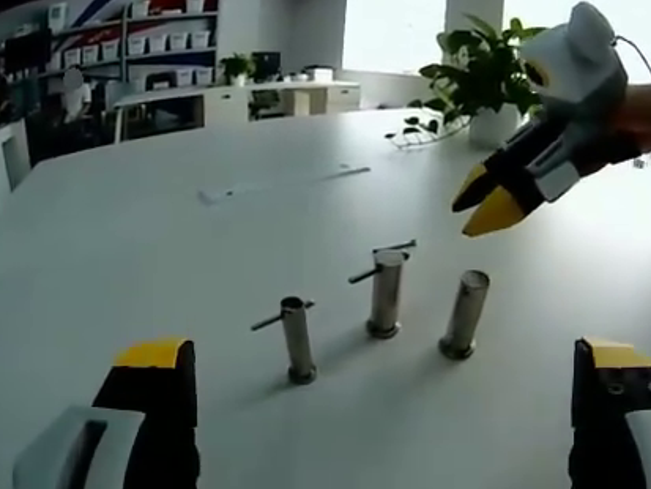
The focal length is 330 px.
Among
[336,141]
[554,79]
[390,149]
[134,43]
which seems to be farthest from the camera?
[134,43]

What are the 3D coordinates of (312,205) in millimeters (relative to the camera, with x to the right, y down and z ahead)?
(-17, -52, 453)

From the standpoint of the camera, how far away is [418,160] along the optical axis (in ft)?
2.151

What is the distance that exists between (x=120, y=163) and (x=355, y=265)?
630 millimetres

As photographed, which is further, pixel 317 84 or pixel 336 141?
pixel 317 84

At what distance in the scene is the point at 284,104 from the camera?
389.8 centimetres

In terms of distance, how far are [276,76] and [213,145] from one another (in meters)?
3.236

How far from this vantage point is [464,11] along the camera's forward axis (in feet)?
7.194

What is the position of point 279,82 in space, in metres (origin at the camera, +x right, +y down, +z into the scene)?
(-0.545, -1.732, 3.310)

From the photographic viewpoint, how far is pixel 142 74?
408.5 cm

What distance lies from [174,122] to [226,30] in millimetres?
1764

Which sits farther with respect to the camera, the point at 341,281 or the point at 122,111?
the point at 122,111

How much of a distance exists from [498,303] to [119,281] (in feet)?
1.191

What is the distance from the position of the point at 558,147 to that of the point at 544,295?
5.84 inches

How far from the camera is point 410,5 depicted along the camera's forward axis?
2.799 meters

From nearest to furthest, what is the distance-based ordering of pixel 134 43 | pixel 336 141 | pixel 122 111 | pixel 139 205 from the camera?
pixel 139 205 < pixel 336 141 < pixel 122 111 < pixel 134 43

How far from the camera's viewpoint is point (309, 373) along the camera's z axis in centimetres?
20.7

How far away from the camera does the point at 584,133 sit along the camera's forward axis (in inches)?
6.92

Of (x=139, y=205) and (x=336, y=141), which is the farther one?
(x=336, y=141)

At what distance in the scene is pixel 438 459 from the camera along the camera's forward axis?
15.2 cm

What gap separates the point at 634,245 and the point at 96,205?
2.697 ft

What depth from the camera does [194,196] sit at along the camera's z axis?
1.578ft

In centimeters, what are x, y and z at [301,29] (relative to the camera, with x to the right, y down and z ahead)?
(-51.3, -353.1, 471.2)
